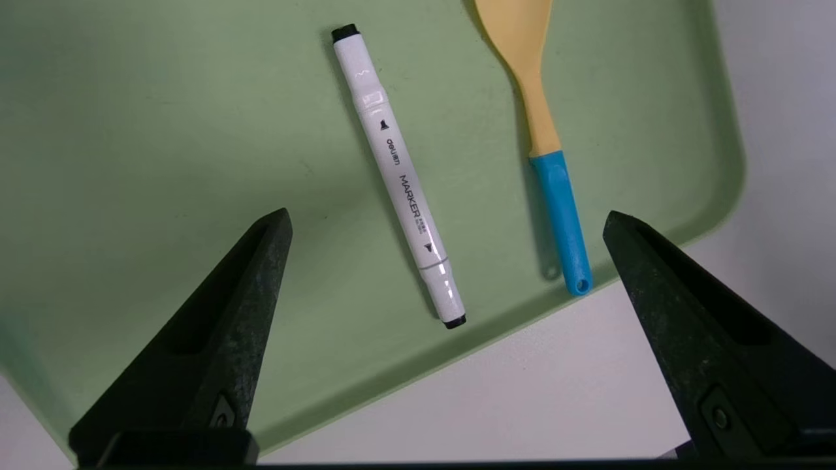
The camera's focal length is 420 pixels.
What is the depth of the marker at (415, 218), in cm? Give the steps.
True span ≈ 15.2 cm
Edges: (343, 27), (456, 326)
Span in the image = √((456 − 343)² + (326 − 27)²) = 320 px
Depth = focal length × true span / span in the image = 420 × 15.2 / 320 = 19.9 cm
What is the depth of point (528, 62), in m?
0.209
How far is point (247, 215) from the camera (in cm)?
20.4
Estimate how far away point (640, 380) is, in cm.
26.2
